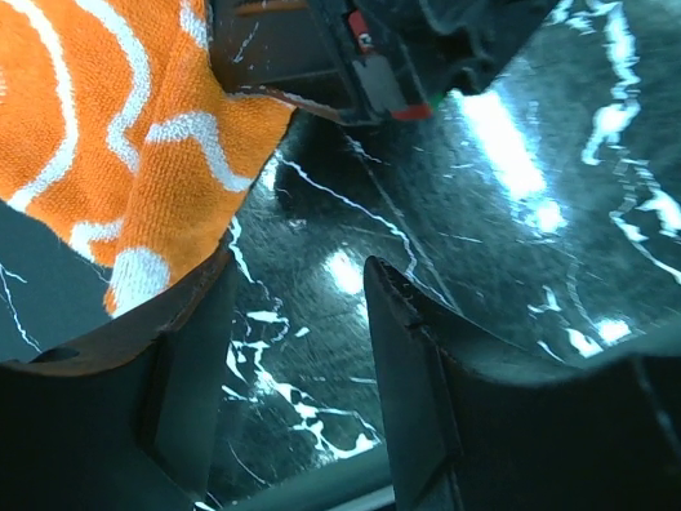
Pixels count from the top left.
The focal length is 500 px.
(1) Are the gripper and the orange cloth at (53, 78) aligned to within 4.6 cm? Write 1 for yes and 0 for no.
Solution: 0
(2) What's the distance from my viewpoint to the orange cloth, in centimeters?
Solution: 16.1 cm.
